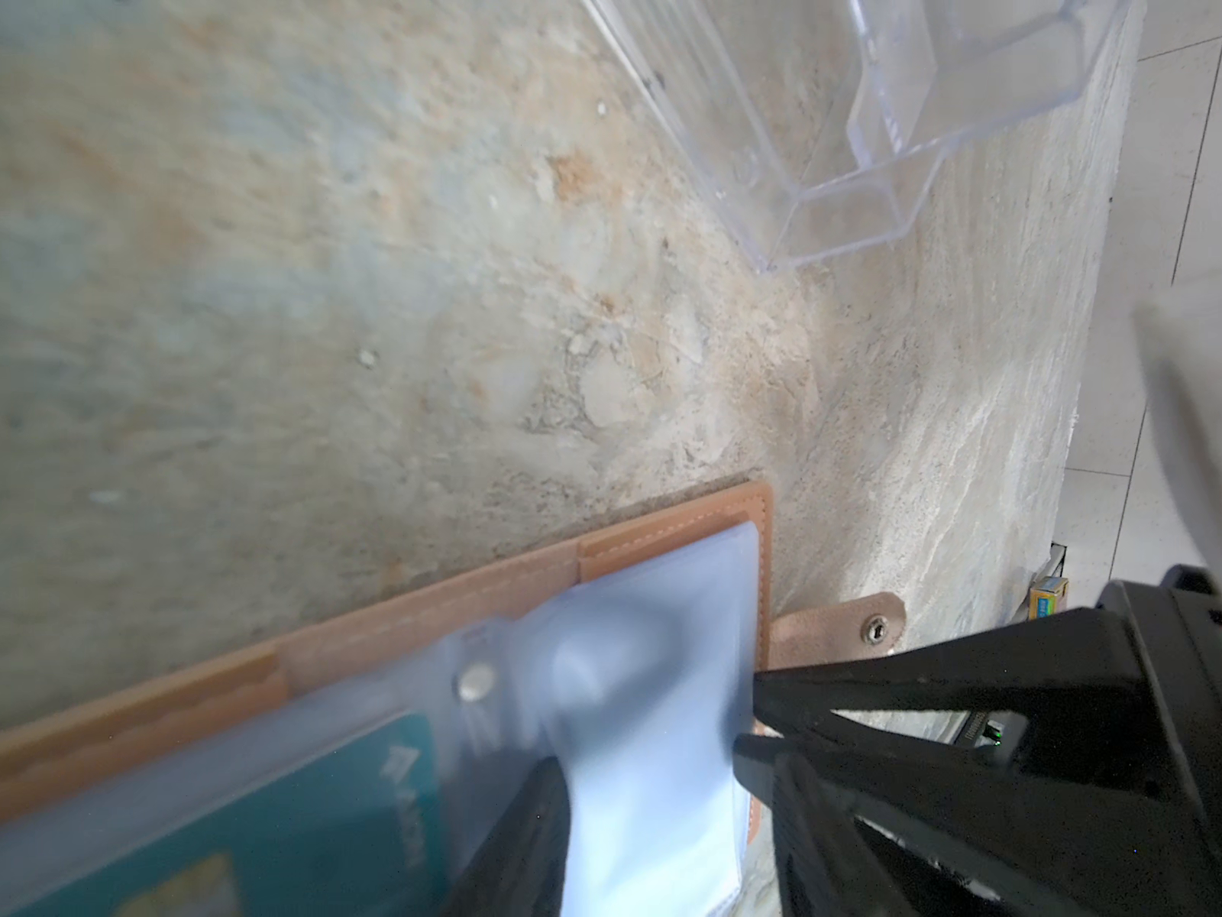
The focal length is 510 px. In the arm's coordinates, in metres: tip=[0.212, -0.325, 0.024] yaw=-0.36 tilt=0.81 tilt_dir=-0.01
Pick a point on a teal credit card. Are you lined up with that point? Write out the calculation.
Teal credit card: pixel (325, 845)
Where the gripper would land if it went straight down: (607, 738)
Error right in the picture ≈ -0.048 m
Error up in the picture ≈ 0.010 m (measured in the arm's xy plane; from this camera angle, the point appears below the landing spot)
Picture right, in the arm's axes = (cos(yaw), sin(yaw)) = (cos(-0.36), sin(-0.36)) = (0.936, -0.352)
Picture up, in the arm's axes = (-sin(yaw), cos(yaw)) = (0.352, 0.936)
Move = error right × picture right + error up × picture up = -0.048 × (0.936, -0.352) + 0.010 × (0.352, 0.936) = (-0.041, 0.026) m
New position = tip + move = (0.212, -0.325) + (-0.041, 0.026) = (0.171, -0.299) m
Length of the move = √((-0.041)² + 0.026²) = 0.049 m
Lined up (within 0.02 m)? 0.049 ≥ 0.02, so no
